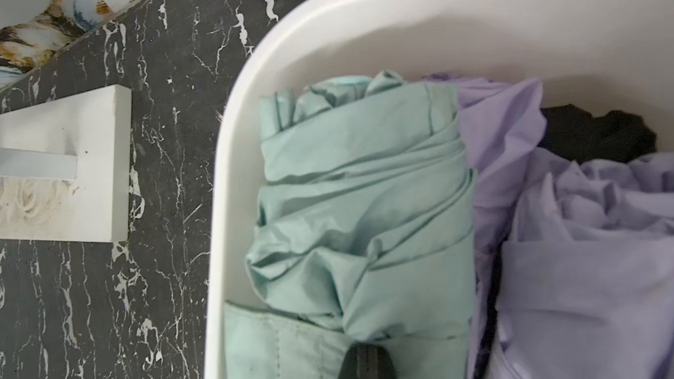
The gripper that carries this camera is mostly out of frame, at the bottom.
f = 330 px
The gripper's remaining advance to be level with the fabric at pixel (501, 122) is 4.2 cm.
Centering the claw on the fabric at pixel (501, 122) means moving it 4.3 cm to the right and 5.5 cm up.
